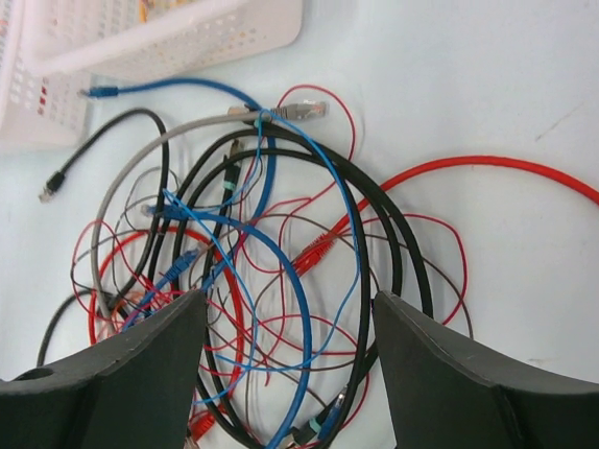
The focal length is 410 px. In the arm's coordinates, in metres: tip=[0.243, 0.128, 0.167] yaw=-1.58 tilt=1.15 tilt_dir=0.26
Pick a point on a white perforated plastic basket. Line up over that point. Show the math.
White perforated plastic basket: at (174, 39)
Spot straight below the gripper: (402, 313)
Offset right in the picture ≈ -0.129 m
Offset up in the picture ≈ 0.198 m
Picture right, in the arm's axes = (cos(yaw), sin(yaw)) = (cos(-1.58), sin(-1.58)) = (-0.009, -1.000)
Picture up, in the arm's axes = (-sin(yaw), cos(yaw)) = (1.000, -0.009)
Move = offset right · picture right + offset up · picture up = -0.129 · (-0.009, -1.000) + 0.198 · (1.000, -0.009) = (0.199, 0.127) m
Goal = tip + move = (0.243, 0.128) + (0.199, 0.127) = (0.442, 0.255) m
Distance to move = √(0.199² + 0.127²) = 0.236 m
Already lined up (within 0.02 m)? 0.236 ≥ 0.02, so no
